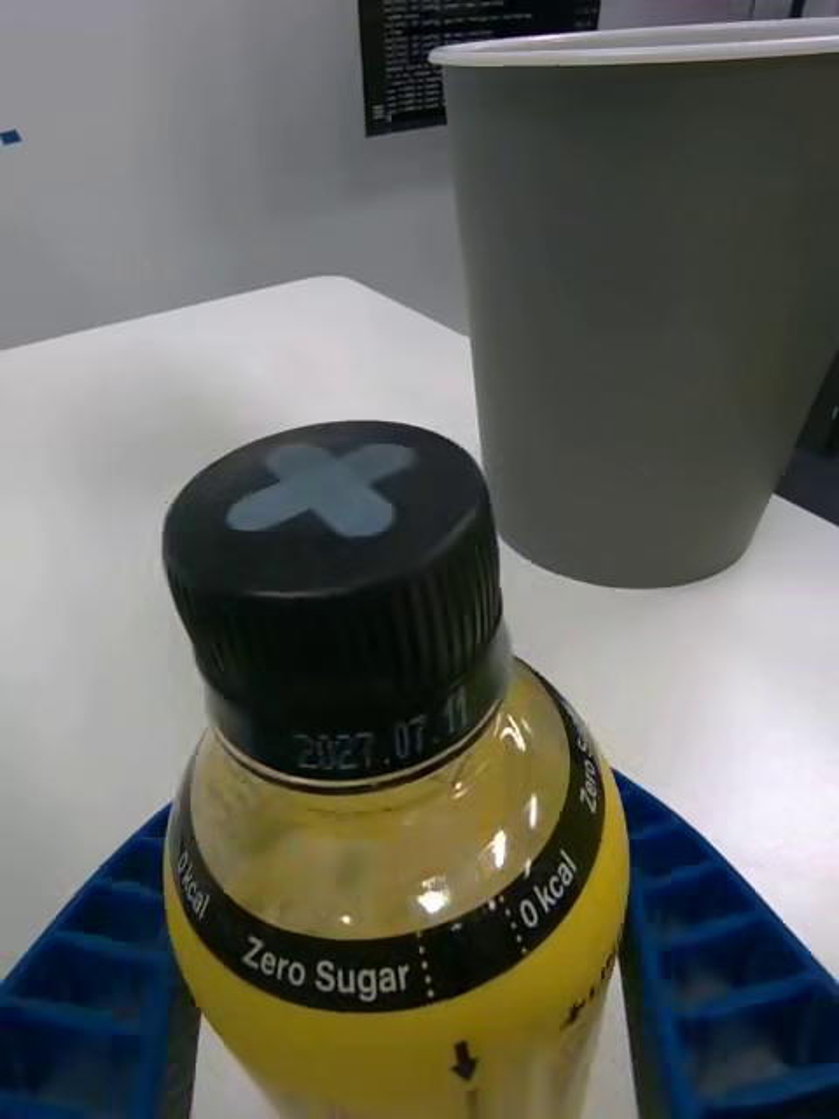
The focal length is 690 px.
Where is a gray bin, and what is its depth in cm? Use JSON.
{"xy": [645, 315], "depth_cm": 26.0}
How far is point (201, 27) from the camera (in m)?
1.302
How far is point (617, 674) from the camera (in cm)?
31.5
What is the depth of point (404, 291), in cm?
185.0
